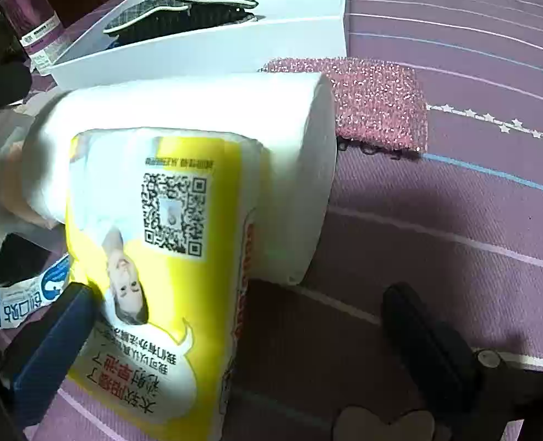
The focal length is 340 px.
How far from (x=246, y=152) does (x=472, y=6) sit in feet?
1.089

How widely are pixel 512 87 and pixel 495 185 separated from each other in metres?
0.096

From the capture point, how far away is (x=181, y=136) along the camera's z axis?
0.266 ft

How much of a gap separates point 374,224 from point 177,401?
10.3 centimetres

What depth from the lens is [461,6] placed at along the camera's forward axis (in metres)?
0.249

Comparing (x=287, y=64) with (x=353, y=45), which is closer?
(x=287, y=64)

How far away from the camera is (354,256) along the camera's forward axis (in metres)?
0.134

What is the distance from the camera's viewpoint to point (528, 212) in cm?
12.5

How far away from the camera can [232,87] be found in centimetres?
10.9

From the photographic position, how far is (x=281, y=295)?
0.428 feet

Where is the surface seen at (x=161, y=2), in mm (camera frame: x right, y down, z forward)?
(-85, -174, 220)

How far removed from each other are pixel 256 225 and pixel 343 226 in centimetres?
5.8

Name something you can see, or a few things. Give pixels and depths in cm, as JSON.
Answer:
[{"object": "yellow tissue pack", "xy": [165, 268], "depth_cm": 8.4}, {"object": "roll", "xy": [187, 103], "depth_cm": 10.9}, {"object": "pink glittery cloth", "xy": [374, 98], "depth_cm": 16.2}]

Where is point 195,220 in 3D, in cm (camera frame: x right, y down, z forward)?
(-1.8, 0.0, 8.0)

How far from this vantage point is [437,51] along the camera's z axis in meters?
0.206

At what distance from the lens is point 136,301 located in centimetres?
8.6

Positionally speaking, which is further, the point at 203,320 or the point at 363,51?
the point at 363,51

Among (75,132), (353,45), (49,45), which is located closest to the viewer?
(75,132)
